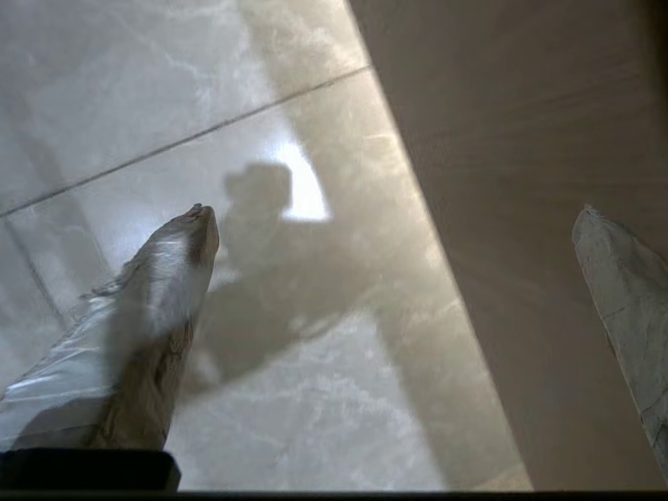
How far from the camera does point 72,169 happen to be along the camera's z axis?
1.817 ft

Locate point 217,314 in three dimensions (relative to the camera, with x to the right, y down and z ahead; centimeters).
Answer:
(-14.3, 7.9, 59.1)

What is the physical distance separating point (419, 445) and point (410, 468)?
1.41 inches

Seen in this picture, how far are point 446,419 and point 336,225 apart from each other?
1.003ft

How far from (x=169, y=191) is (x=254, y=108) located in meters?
0.140

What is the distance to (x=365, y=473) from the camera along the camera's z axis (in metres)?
0.640

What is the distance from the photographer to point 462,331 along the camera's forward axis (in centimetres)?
62.1

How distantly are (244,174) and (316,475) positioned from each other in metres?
0.409

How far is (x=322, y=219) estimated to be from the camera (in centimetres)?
58.4

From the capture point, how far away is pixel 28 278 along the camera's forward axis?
22.38 inches

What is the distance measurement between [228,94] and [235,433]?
1.390 ft

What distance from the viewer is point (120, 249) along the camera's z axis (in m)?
0.571

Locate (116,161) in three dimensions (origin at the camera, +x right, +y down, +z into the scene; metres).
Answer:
(-0.250, -0.103, 0.557)

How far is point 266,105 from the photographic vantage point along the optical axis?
1.842ft

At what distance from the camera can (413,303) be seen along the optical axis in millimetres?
608

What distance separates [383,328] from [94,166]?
397 mm

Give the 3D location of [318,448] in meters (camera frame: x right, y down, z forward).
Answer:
(-0.020, 0.265, 0.629)

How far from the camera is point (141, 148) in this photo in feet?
1.826
